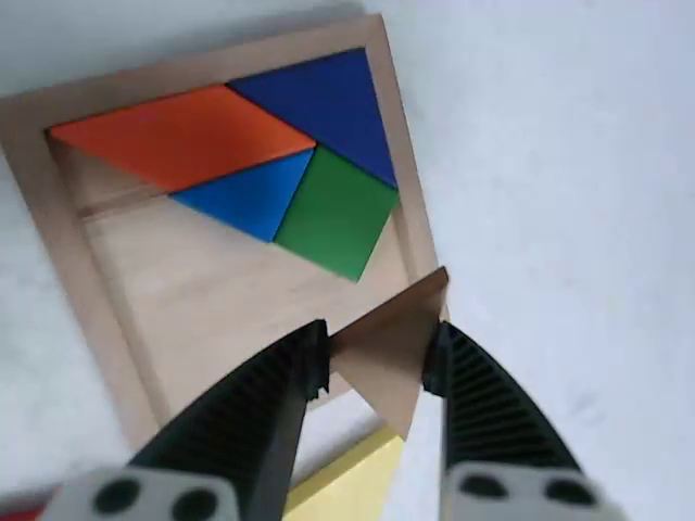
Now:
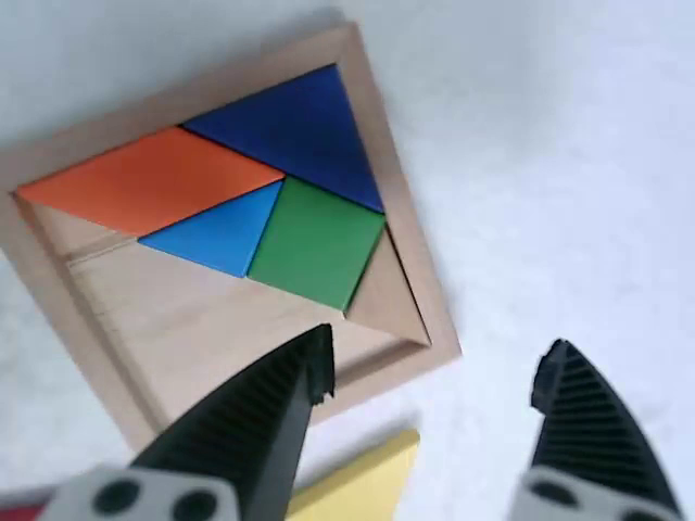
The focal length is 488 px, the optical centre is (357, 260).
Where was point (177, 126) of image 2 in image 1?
[223, 85]
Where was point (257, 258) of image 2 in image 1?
[285, 224]
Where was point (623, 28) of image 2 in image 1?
[567, 59]
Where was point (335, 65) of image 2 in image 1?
[363, 49]
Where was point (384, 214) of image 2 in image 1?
[398, 190]
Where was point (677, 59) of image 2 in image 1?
[602, 88]
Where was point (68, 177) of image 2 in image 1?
[108, 121]
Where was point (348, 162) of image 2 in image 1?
[370, 138]
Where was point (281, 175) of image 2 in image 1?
[313, 143]
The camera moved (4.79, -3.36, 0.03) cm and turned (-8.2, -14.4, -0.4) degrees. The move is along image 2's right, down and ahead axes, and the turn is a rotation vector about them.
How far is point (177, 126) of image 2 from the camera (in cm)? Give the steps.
Match in image 1: (223, 85)
Lens distortion: small
With the camera's turn undone = (223, 85) rotated by (8.2, 14.4, 0.4) degrees = (346, 9)
Parallax in x = 346 - 177 = 169 px
Pixels from centre = 346 - 357 = -11 px
Depth = (focal length * move right - pixels from centre * move ahead) / parallax = (488 * 4.79 - (-11) * 0.03) / 169 = (2337.52 - (-0.33)) / 169 = 2337.85 / 169 = 13.8 cm
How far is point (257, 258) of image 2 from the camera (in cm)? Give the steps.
Match in image 1: (285, 224)
Lens distortion: small
With the camera's turn undone = (285, 224) rotated by (8.2, 14.4, 0.4) degrees = (409, 152)
Parallax in x = 409 - 257 = 152 px
Pixels from centre = 409 - 357 = 52 px
Depth = (focal length * move right - pixels from centre * move ahead) / parallax = (488 * 4.79 - 52 * 0.03) / 152 = (2337.52 - 1.56) / 152 = 2335.96 / 152 = 15.4 cm
